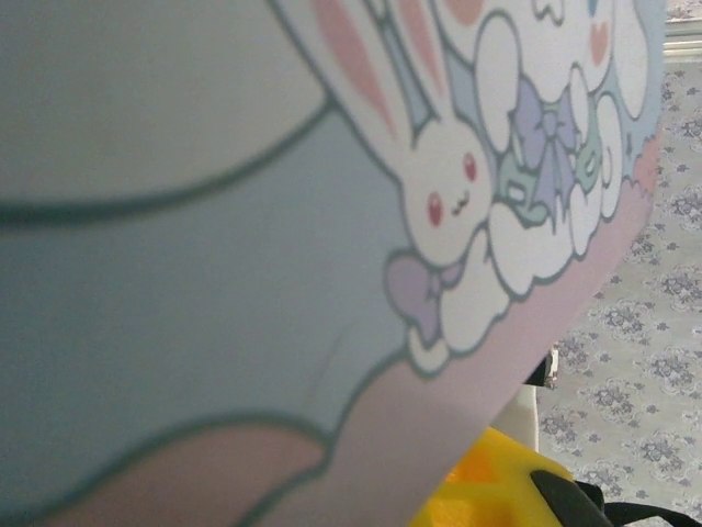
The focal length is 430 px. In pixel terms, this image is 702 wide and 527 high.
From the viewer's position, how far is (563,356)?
0.64 metres

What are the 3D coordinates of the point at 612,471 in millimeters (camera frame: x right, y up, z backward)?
(359, -290, -596)

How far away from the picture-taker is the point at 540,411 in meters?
0.64

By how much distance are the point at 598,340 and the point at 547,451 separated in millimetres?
179

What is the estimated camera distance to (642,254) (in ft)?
2.04

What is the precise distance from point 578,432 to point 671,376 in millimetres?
147

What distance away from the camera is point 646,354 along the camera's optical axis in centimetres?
60.2

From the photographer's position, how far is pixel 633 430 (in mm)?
594

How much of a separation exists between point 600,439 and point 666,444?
7.9cm

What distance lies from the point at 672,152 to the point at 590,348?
1.025 ft

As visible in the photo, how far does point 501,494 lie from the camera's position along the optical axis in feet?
0.19

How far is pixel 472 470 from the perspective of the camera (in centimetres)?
6.5

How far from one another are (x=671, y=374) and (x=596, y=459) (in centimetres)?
15.8

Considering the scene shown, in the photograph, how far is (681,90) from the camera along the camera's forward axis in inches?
24.81

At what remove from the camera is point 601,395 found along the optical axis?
2.016 feet

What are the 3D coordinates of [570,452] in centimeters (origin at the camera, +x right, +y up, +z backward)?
(31.1, -27.3, -61.8)

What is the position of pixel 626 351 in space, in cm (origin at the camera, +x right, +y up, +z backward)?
(38.8, -12.6, -61.1)
